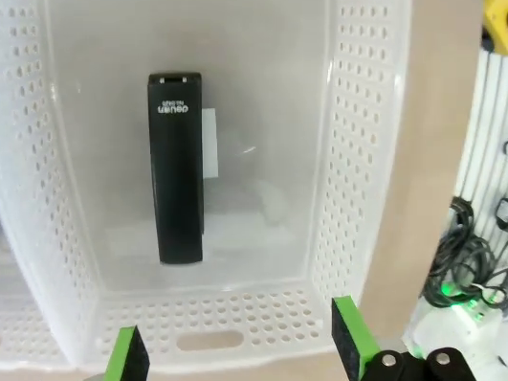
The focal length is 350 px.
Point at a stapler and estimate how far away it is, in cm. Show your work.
Pixel: (178, 167)
Edge pixels: (151, 169), (202, 168)
Size in pixels = √((202 - 151)² + (169 - 168)²) = 51 px
Physical size ≈ 2.9 cm
Depth = focal length × physical size / size in pixels = 350 × 2.9 / 51 = 19.9 cm
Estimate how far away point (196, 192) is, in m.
0.202
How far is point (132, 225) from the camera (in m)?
0.260
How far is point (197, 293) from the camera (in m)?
0.299
